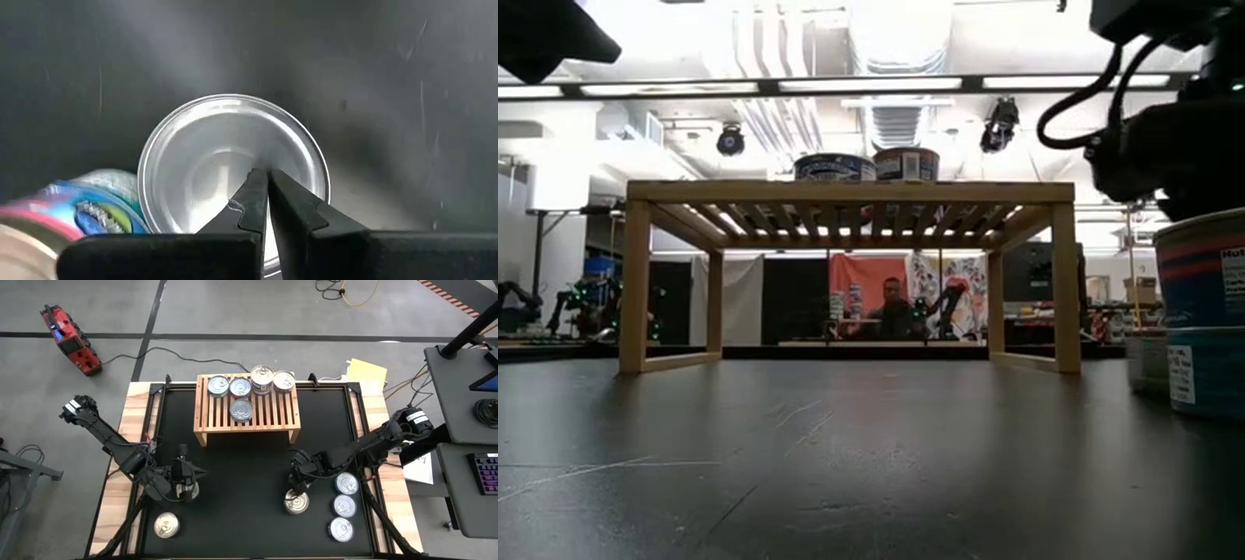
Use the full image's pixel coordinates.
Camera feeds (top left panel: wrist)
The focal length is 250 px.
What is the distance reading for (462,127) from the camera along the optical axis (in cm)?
12.7

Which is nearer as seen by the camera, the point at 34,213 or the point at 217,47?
the point at 34,213

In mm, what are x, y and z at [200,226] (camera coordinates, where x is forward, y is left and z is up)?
(134, 25, -47)

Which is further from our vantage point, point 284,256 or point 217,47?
point 217,47

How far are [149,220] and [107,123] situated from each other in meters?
0.07

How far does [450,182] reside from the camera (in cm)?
13.1

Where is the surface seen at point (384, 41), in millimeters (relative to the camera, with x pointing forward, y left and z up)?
(125, -68, 48)

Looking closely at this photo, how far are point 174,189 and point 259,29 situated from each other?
94 millimetres

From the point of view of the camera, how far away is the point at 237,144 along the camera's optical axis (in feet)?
0.43

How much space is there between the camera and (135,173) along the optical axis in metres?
0.15

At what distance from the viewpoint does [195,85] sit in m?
0.14

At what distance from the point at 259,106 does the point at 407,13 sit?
0.278ft

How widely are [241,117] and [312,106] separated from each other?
0.04m

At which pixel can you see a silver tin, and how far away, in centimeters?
(232,179), 13.5 centimeters

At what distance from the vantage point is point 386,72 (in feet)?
0.42

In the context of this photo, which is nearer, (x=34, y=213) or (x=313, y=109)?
(x=34, y=213)

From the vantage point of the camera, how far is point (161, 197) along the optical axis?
0.422 feet

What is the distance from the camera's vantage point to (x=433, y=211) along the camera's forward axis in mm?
135
